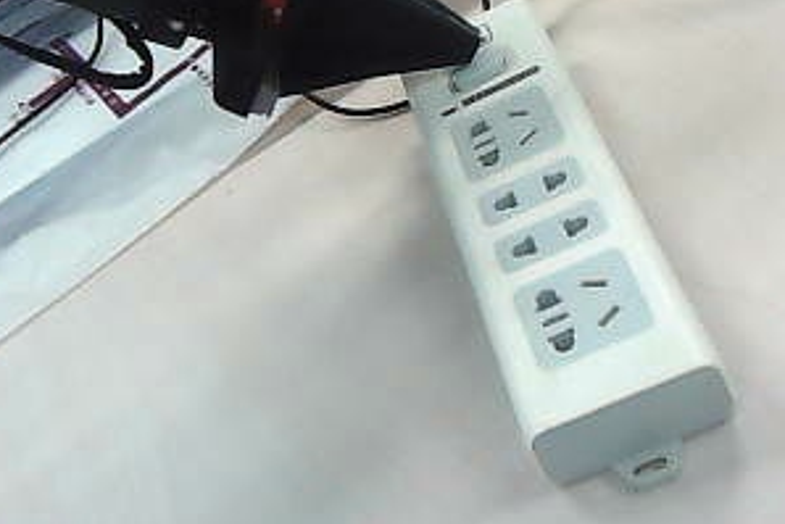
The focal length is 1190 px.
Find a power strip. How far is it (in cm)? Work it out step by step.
Location: (601, 346)
Opposite edges: (478, 298), (639, 213)
Size in pixels = sqrt((639 - 478)^2 + (298 - 213)^2) = 182 px
Actual size ≈ 5.4 cm
Depth = focal length * actual size / size in pixels = 1190 * 5.4 / 182 = 35.3 cm
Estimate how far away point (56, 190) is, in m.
0.530
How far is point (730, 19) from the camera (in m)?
0.452
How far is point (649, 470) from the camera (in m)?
0.338
